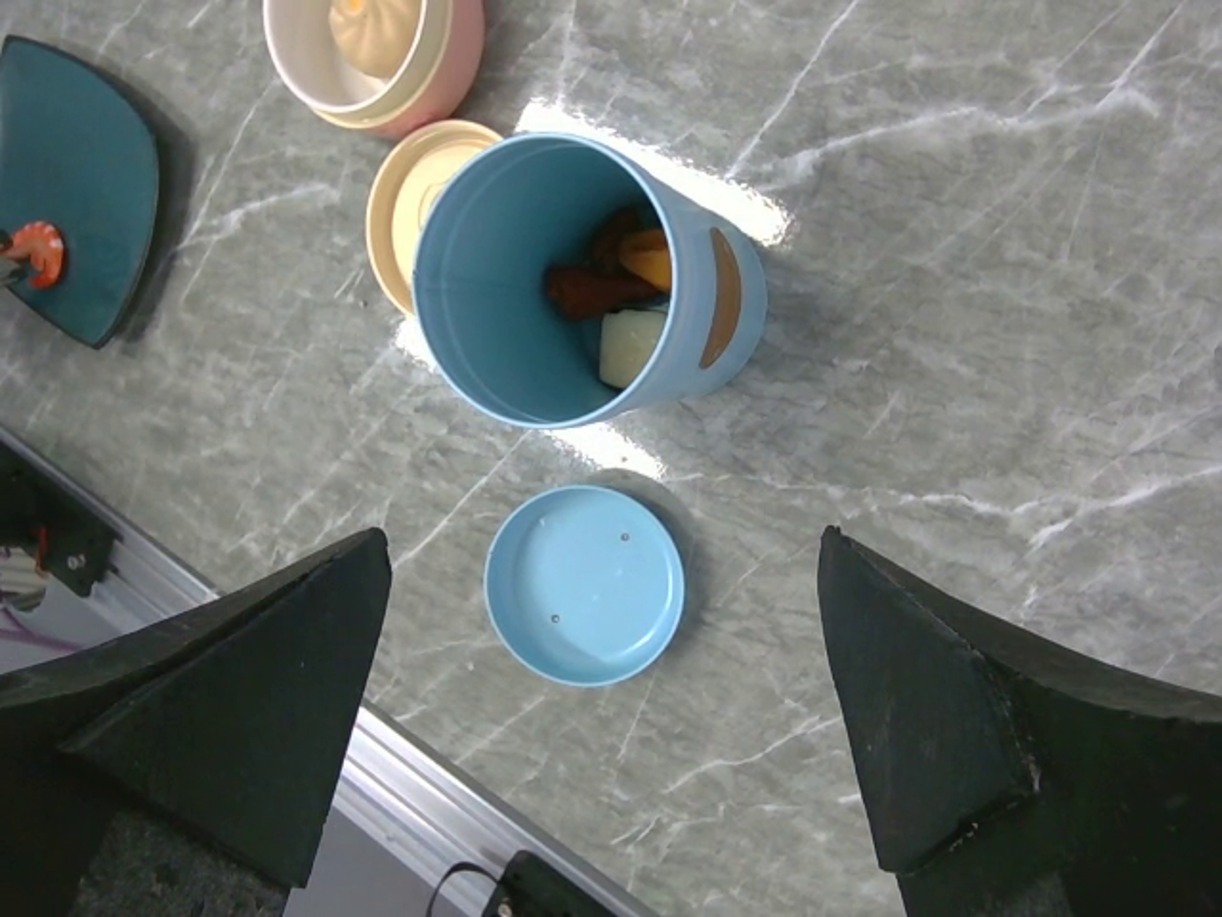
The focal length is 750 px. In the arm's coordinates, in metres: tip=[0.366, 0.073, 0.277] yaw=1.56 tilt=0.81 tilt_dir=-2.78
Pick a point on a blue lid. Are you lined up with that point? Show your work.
Blue lid: at (583, 583)
Where the gripper would land if it went straight down: (802, 425)
Gap right in the picture ≈ -0.121 m
Gap up in the picture ≈ -0.095 m
Picture right, in the arm's axes = (cos(yaw), sin(yaw)) = (cos(1.56), sin(1.56)) = (0.011, 1.000)
Picture up, in the arm's axes = (-sin(yaw), cos(yaw)) = (-1.000, 0.011)
Move = gap right × picture right + gap up × picture up = -0.121 × (0.011, 1.000) + (-0.095) × (-1.000, 0.011) = (0.094, -0.122) m
Goal = tip + move = (0.366, 0.073) + (0.094, -0.122) = (0.460, -0.049) m
Length of the move = √(0.094² + (-0.122)²) = 0.154 m
Lined up (within 0.02 m)? 0.154 ≥ 0.02, so no
